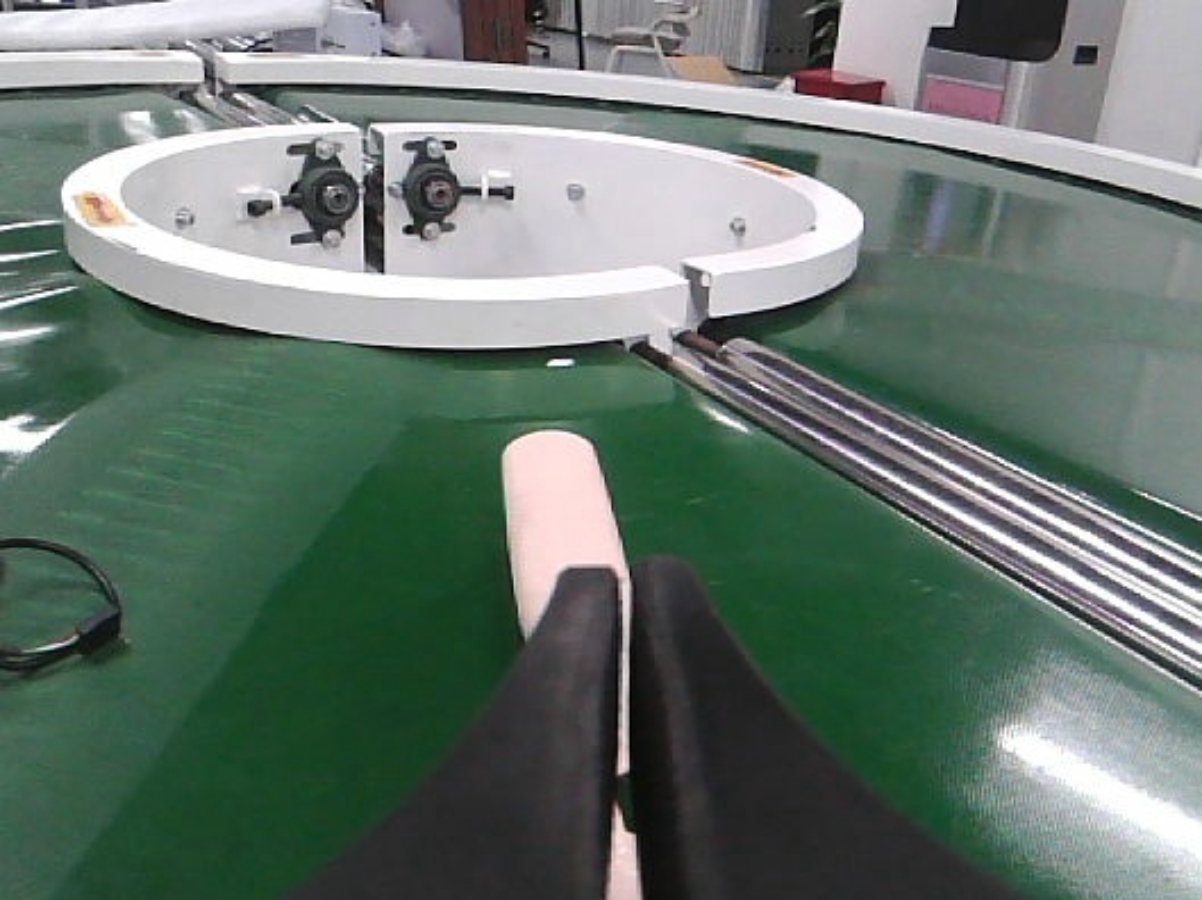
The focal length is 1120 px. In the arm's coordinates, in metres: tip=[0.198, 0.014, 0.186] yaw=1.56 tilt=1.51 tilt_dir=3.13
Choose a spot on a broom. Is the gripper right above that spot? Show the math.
Broom: pixel (564, 512)
Going straight down, the gripper lands: below the image
Error right in the image ≈ -0.004 m
Error up in the image ≈ 0.240 m
Image right, in the arm's axes = (cos(yaw), sin(yaw)) = (cos(1.56), sin(1.56)) = (0.011, 1.000)
Image up, in the arm's axes = (-sin(yaw), cos(yaw)) = (-1.000, 0.011)
Move = error right × image right + error up × image up = -0.004 × (0.011, 1.000) + 0.240 × (-1.000, 0.011) = (-0.240, -0.001) m
Target = tip + move = (0.198, 0.014) + (-0.240, -0.001) = (-0.042, 0.013) m
Length of the move = √((-0.240)² + (-0.001)²) = 0.240 m
Lined up (within 0.02 m)? 0.240 ≥ 0.02, so no
